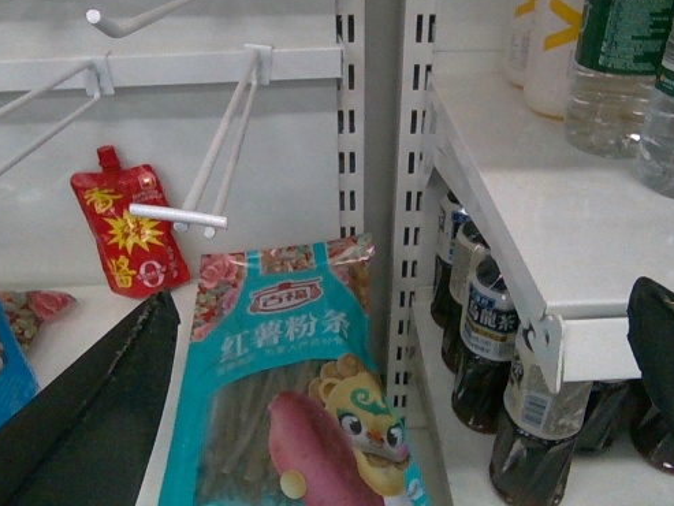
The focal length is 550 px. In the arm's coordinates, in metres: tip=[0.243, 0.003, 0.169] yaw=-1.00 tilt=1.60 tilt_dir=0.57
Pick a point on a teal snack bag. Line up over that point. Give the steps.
Teal snack bag: pixel (287, 420)
Going straight down, the gripper lands: below the image
Gap right in the image ≈ -0.058 m
Gap up in the image ≈ 0.207 m
Image right, in the arm's axes = (cos(yaw), sin(yaw)) = (cos(-1.00), sin(-1.00)) = (0.540, -0.841)
Image up, in the arm's axes = (-sin(yaw), cos(yaw)) = (0.841, 0.540)
Move = gap right × image right + gap up × image up = -0.058 × (0.540, -0.841) + 0.207 × (0.841, 0.540) = (0.143, 0.161) m
Target = tip + move = (0.243, 0.003) + (0.143, 0.161) = (0.386, 0.164) m
Distance to move = √(0.143² + 0.161²) = 0.215 m
Lined up before moving (within 0.02 m)? 0.215 ≥ 0.02, so no
